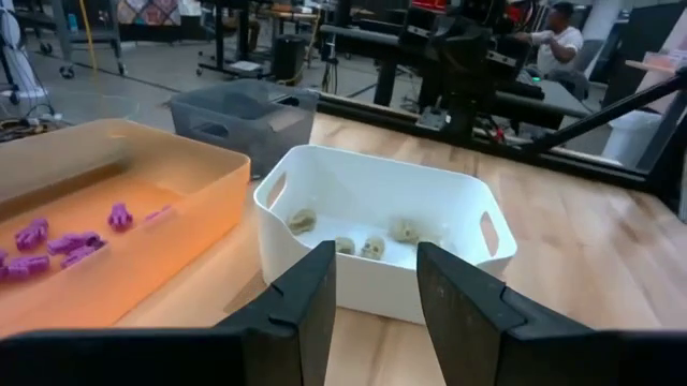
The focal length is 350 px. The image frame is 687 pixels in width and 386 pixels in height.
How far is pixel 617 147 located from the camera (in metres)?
2.845

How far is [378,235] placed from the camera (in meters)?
0.368

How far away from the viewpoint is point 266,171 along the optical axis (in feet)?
1.505

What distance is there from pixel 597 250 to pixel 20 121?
3.350 m

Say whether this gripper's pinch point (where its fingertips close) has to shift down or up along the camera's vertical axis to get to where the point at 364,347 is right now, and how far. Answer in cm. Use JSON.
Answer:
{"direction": "down", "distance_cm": 9.0}

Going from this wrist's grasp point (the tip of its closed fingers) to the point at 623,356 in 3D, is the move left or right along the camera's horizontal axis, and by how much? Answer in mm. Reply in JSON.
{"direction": "right", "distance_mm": 19}

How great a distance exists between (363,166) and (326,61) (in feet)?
2.896

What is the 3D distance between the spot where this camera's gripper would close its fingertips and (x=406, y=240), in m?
0.260

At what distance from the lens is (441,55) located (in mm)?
465

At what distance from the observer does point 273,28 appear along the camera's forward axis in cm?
477.9

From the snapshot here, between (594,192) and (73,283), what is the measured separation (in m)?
0.691

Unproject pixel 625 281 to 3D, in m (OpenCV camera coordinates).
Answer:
(0.296, 0.091, 0.366)

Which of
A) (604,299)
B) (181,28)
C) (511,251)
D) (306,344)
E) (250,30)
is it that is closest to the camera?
(306,344)

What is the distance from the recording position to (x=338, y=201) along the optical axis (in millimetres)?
376

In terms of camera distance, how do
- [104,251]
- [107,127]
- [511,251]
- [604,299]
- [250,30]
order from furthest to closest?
[250,30] → [107,127] → [604,299] → [511,251] → [104,251]

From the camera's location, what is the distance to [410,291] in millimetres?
256

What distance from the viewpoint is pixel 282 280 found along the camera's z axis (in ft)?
0.253

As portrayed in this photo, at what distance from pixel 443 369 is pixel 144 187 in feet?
1.310

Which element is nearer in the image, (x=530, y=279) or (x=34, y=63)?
(x=530, y=279)

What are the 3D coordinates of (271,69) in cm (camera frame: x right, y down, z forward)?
(-94.7, -159.6, 435.1)

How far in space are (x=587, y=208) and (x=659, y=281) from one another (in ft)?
0.539

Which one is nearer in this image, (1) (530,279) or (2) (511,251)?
(2) (511,251)

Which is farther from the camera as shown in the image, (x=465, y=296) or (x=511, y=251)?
(x=511, y=251)

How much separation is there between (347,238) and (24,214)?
0.980 ft

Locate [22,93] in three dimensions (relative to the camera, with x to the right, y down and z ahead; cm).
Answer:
(-263.0, -83.1, 279.2)

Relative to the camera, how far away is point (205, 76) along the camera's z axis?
13.814ft

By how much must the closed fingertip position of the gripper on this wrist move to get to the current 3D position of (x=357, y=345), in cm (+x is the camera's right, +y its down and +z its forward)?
(-0.2, 8.8, 13.9)
